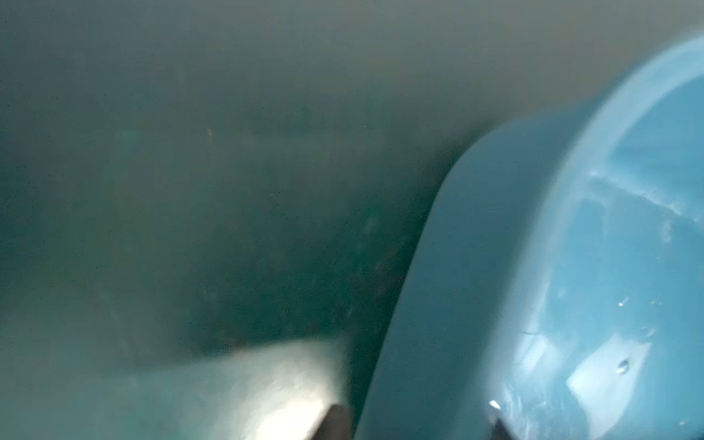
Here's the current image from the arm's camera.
Question: What's the depth of the spot at 300,370 in this frame? Tell me briefly.
Answer: It's 115 mm away.

Question: What is the direct line distance between the spot at 86,340 and the spot at 170,38? Tell me briefly.
Answer: About 72 mm apart.

Question: How much distance separates the camera from the spot at 452,10? Tell me briefly.
Answer: Roughly 104 mm.

Question: Depth estimate for the spot at 170,38, please. Tell me briefly.
Answer: 94 mm, roughly.

Question: Camera-to-spot at 223,336 range? Tell me briefly.
Answer: Around 109 mm.

Question: what is distance between the spot at 452,10 and the spot at 459,61
Tell me briefly.
Answer: Close to 13 mm.

Question: What is the direct line distance between the spot at 300,370 and the spot at 169,71? Tell me briefly.
Answer: Roughly 82 mm in a straight line.

Question: Depth to the spot at 86,340, please. Tell me briefly.
Answer: Its depth is about 103 mm.

